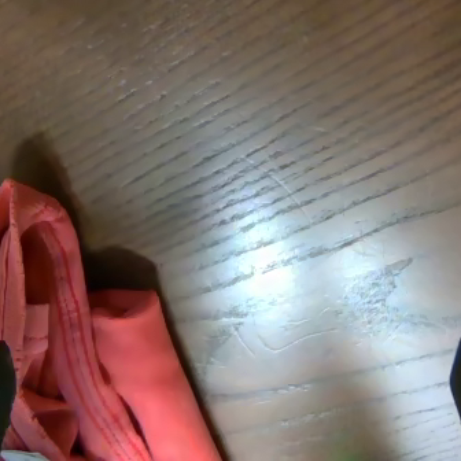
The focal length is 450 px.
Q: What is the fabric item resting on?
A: The fabric is resting on a brown wood-grain surface.
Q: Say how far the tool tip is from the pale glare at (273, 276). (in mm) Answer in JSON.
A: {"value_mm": 90}
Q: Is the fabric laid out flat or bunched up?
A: The fabric is bunched up with folds in it.
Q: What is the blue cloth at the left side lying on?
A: The cloth is pinkish red, on a wooden surface.
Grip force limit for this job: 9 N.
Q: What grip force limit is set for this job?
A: 9 N
